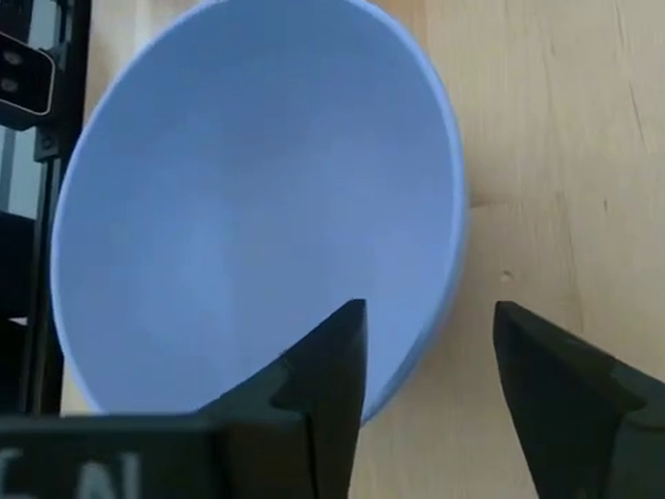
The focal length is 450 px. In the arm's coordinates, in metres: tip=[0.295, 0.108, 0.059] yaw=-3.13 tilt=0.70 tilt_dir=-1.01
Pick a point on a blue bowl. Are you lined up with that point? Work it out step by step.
Blue bowl: pixel (263, 203)
Spot straight below the gripper: (494, 331)
Gap right in the image ≈ -0.094 m
Gap up in the image ≈ 0.056 m
Image right, in the arm's axes = (cos(yaw), sin(yaw)) = (cos(-3.13), sin(-3.13)) = (-1.000, -0.012)
Image up, in the arm's axes = (-sin(yaw), cos(yaw)) = (0.012, -1.000)
Move = gap right × image right + gap up × image up = -0.094 × (-1.000, -0.012) + 0.056 × (0.012, -1.000) = (0.095, -0.055) m
Target = tip + move = (0.295, 0.108) + (0.095, -0.055) = (0.390, 0.053) m
Length of the move = √(0.095² + (-0.055)²) = 0.110 m
Lined up (within 0.02 m)? 0.110 ≥ 0.02, so no
